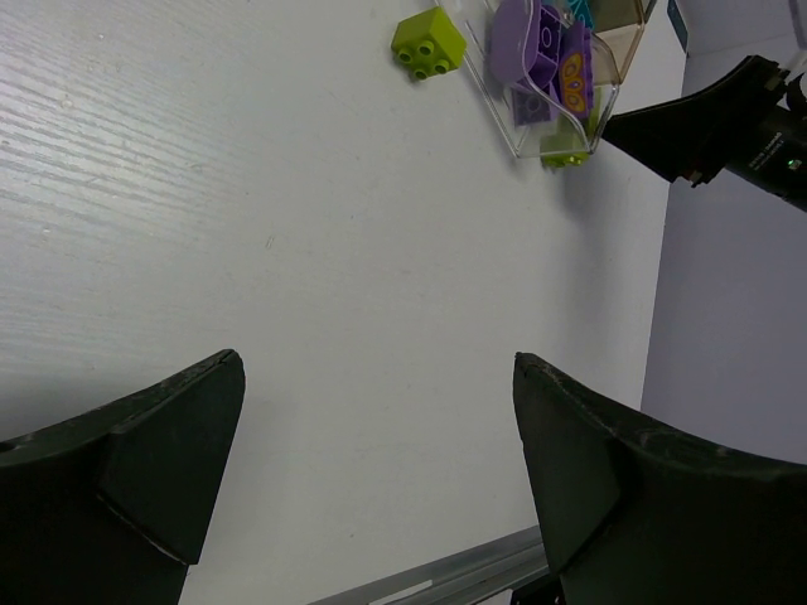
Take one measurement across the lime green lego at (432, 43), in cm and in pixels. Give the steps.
True size ≈ 4.0 cm
Opposite edges: (396, 59), (458, 32)
Apparent size = √((458 − 396)² + (59 − 32)²) = 68 px
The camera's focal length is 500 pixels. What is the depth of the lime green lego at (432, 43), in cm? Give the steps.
Depth = focal length × true size ÷ apparent size = 500 × 4.0 ÷ 68 = 29.4 cm
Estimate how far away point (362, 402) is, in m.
0.31
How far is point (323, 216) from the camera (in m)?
0.28
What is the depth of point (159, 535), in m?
0.10
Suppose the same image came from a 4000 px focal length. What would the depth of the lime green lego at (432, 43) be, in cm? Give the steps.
Depth = focal length × true size ÷ apparent size = 4000 × 4.0 ÷ 68 = 235.3 cm
